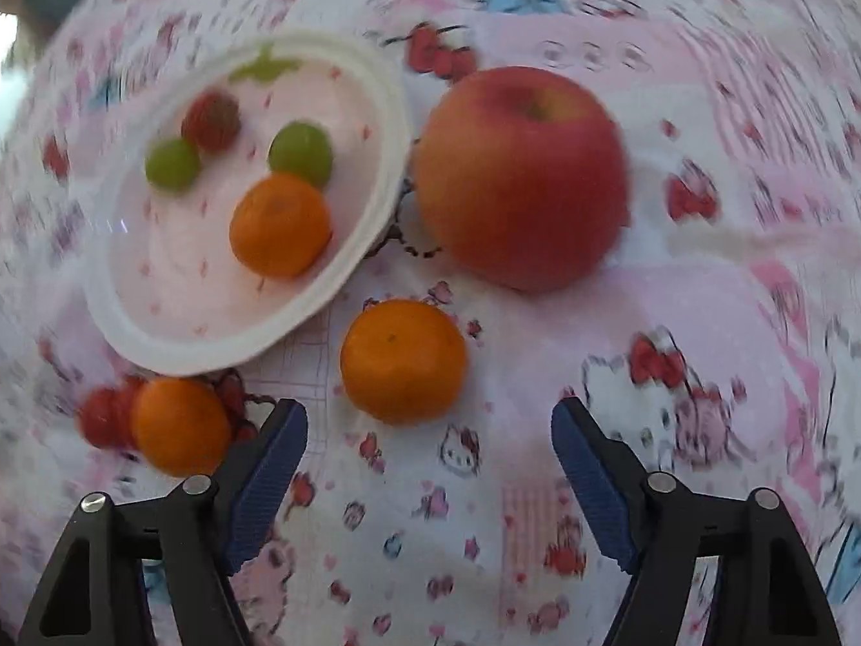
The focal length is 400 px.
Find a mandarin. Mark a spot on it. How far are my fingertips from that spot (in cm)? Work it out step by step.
Where the fingertips would meet: at (432, 409), depth ≈ 12.9 cm
Mandarin: at (404, 362), depth ≈ 12.2 cm
Forward = object depth − fingertip depth = 12.2 − 12.9 = -0.7 cm
Right of the fingertips ≈ -0.9 cm
Down from the fingertips ≈ -1.7 cm
Straight-line distance = √(forward² + right² + down²) = √((-0.7)² + (-0.9)² + (-1.7)²) = 2.0 cm
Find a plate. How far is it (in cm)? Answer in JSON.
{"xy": [207, 349], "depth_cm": 14.5}
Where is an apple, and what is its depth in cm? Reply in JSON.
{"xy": [520, 178], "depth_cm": 10.8}
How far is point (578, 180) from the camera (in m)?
0.107
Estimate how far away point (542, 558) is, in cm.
11.1
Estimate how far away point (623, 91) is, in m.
0.157
